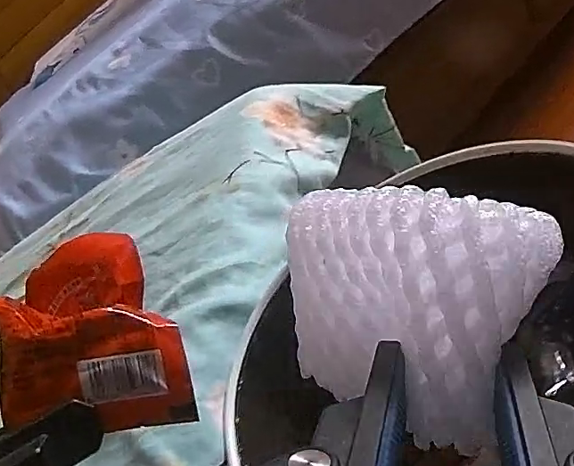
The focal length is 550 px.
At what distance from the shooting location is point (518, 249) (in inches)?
4.01

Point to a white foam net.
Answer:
(420, 295)

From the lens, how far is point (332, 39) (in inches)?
29.34

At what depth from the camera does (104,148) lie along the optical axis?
653 millimetres

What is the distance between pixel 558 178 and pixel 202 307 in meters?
0.17

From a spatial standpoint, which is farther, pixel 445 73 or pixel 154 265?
pixel 445 73

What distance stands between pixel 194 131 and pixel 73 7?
230.1 centimetres

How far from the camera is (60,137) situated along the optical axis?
0.66 meters

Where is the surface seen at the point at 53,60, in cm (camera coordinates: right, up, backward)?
(-100.4, 67.4, -204.9)

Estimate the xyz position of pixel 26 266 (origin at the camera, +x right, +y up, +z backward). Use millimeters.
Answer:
(-262, -34, -500)

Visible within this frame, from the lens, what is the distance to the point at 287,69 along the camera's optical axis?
0.72 meters

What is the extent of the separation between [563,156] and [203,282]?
0.590 ft

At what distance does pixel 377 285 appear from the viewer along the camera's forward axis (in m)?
0.12

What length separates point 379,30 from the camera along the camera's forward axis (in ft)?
2.55

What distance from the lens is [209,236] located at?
0.30 meters

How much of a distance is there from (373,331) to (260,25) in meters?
0.66

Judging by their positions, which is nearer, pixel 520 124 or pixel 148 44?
pixel 148 44

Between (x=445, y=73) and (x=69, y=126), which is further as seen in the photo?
(x=445, y=73)
